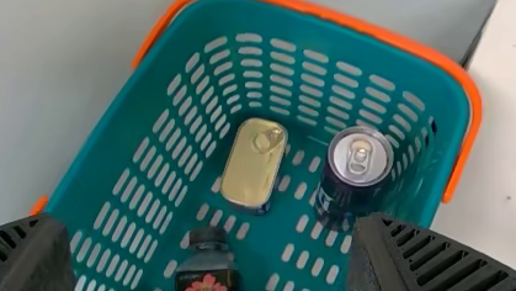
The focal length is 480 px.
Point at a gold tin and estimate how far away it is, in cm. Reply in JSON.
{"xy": [249, 179], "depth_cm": 51.7}
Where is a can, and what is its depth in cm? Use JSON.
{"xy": [358, 163], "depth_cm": 40.5}
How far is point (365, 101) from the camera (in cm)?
48.2
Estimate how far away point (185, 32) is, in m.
0.424
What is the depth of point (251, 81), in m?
0.535
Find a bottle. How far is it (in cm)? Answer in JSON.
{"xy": [208, 278], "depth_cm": 46.5}
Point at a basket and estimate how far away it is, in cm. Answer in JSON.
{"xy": [235, 54], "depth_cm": 49.4}
